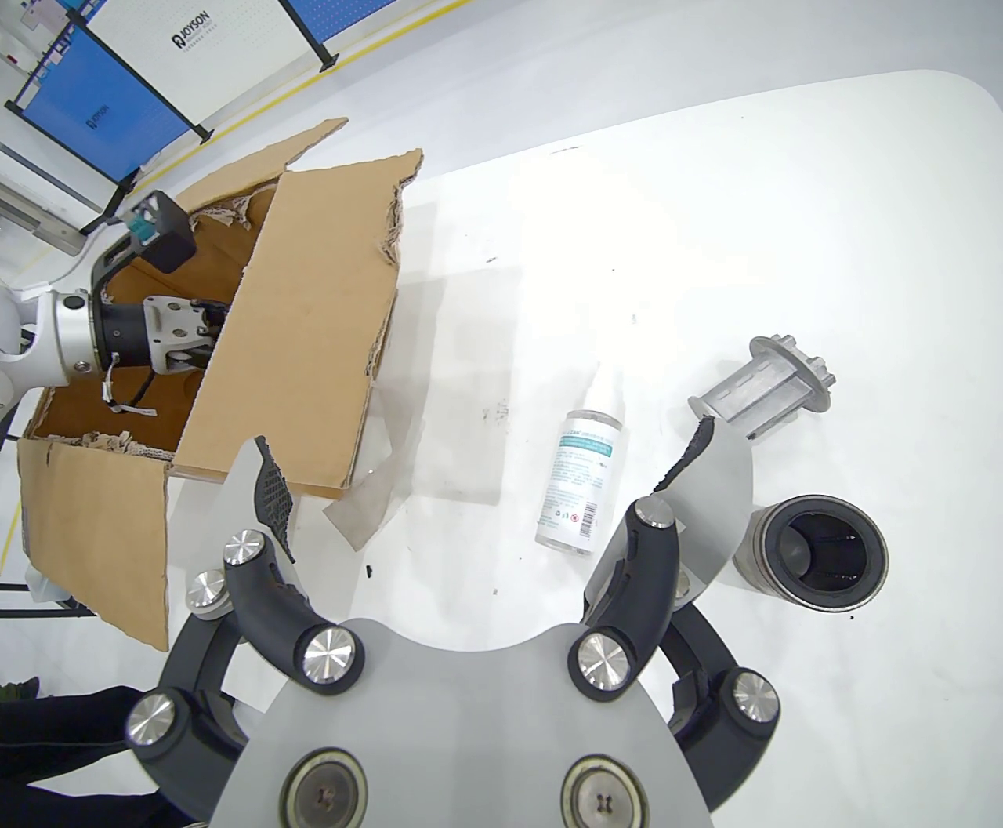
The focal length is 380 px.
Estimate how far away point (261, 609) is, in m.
0.067
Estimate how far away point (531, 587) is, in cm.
26.8
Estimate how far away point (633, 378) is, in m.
0.288
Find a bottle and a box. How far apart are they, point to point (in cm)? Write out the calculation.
Bottle: pixel (576, 501), depth ≈ 24.1 cm
Box: pixel (301, 251), depth ≈ 25.1 cm
Difference in the image plane ≈ 24.7 cm
Depth difference = 25.1 - 24.1 = 1.0 cm
Total distance = sqrt(difference in the image plane^2 + depth difference^2) = sqrt(24.7^2 + 1.0^2) = 24.7 cm
